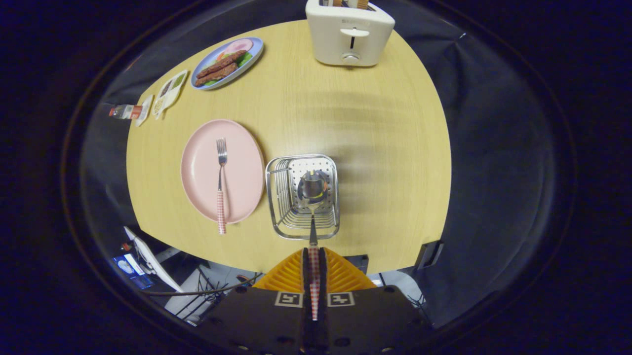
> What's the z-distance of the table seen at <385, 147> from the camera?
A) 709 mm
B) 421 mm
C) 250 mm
C
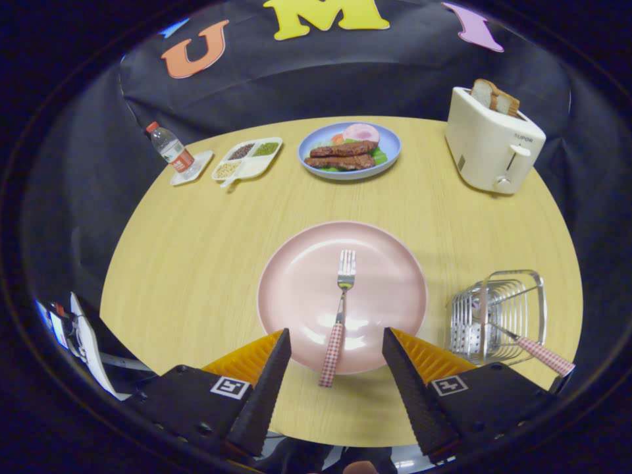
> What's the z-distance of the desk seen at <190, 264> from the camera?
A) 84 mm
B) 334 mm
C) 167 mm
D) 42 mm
B
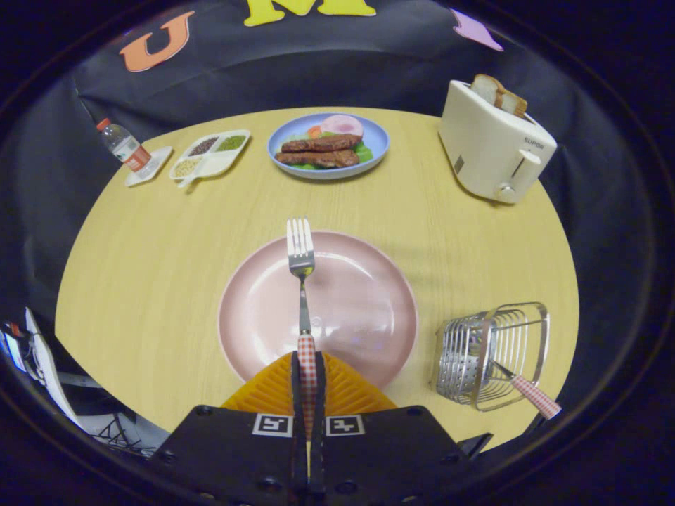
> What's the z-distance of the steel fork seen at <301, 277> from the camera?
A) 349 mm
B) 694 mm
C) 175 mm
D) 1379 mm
C
